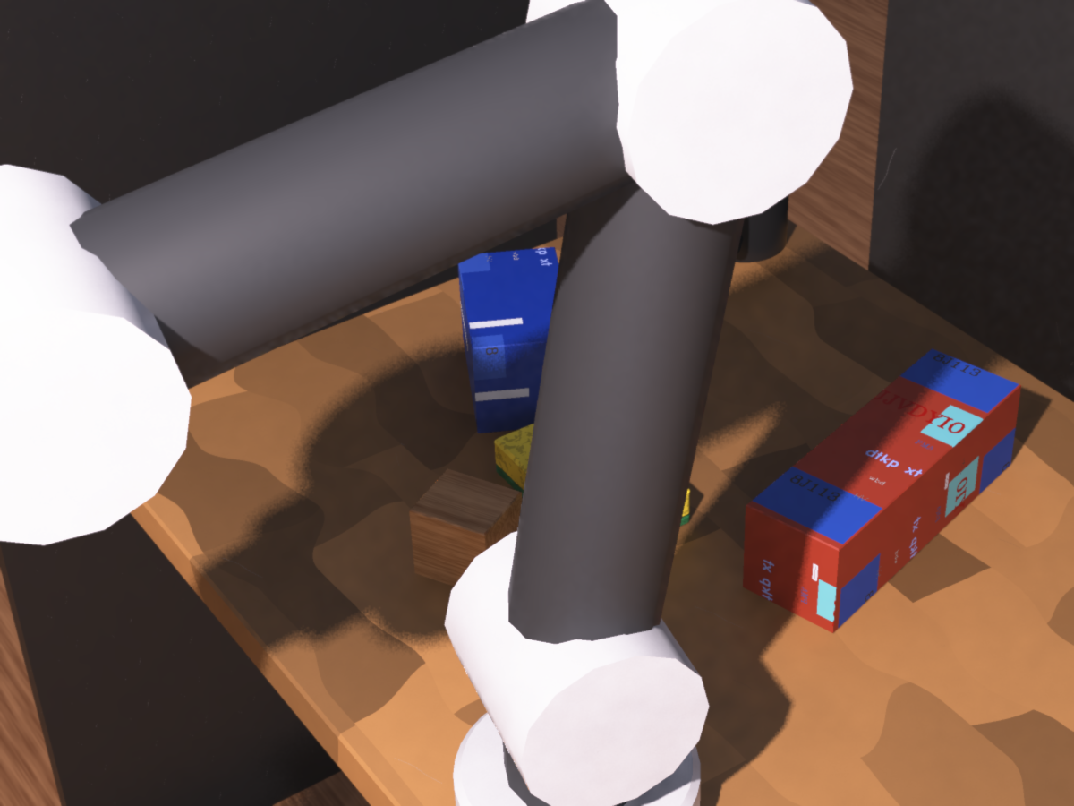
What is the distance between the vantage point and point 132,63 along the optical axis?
60.13 inches

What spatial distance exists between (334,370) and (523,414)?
15.2 cm

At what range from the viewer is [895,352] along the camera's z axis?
54.33 inches

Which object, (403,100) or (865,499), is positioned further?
(865,499)

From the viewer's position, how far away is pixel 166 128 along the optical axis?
5.159 feet

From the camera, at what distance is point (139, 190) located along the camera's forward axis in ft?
2.433

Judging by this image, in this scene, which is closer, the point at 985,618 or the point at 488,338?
the point at 985,618

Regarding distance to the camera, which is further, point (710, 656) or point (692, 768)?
point (710, 656)

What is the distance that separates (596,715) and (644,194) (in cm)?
26.4

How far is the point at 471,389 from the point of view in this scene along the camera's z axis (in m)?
1.356

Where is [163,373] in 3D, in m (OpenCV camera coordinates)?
(-0.130, -0.010, 0.694)

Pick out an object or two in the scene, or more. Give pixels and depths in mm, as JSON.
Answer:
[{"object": "box", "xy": [879, 489], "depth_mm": 1160}]

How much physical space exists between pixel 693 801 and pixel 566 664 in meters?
0.135

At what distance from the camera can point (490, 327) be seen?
129.9 cm

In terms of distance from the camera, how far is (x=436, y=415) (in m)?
1.340

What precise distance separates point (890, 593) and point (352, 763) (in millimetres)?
332

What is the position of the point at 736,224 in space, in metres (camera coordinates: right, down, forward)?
(0.083, -0.075, 0.839)

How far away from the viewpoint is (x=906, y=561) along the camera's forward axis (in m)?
1.200
